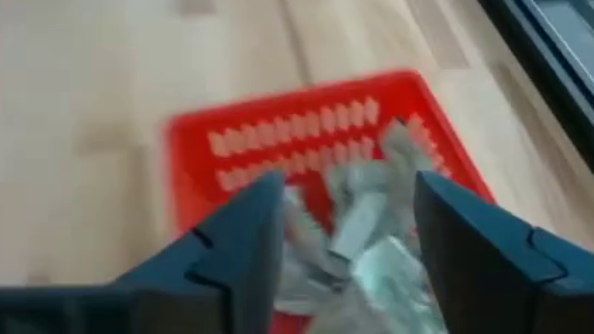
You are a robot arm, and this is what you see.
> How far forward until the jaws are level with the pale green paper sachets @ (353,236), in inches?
2.4 inches
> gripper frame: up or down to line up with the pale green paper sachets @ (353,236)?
down
